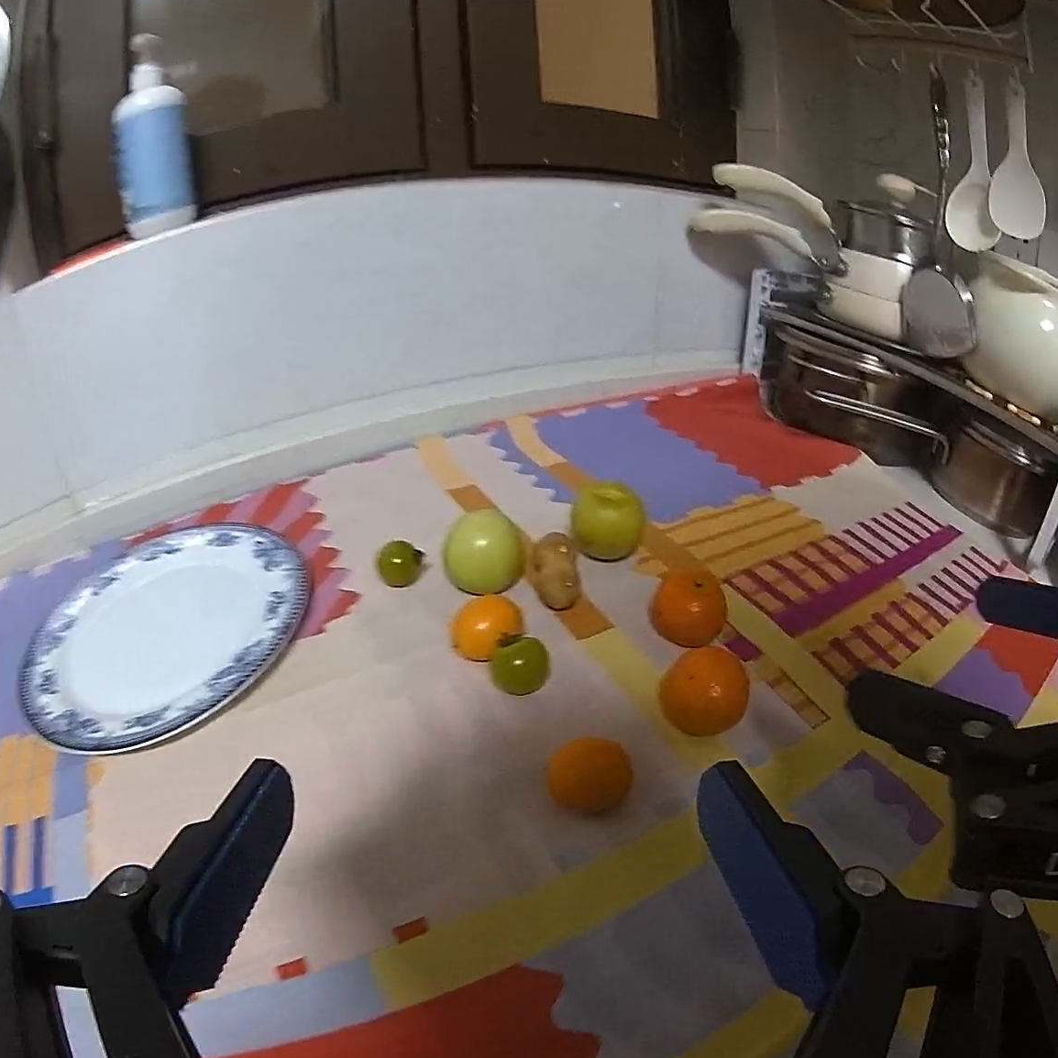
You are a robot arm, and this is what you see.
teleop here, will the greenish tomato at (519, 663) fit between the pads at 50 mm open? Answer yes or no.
Yes.
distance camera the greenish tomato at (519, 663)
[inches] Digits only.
10.6
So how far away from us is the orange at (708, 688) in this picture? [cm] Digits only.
23.8
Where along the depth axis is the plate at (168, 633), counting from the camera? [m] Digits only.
0.323
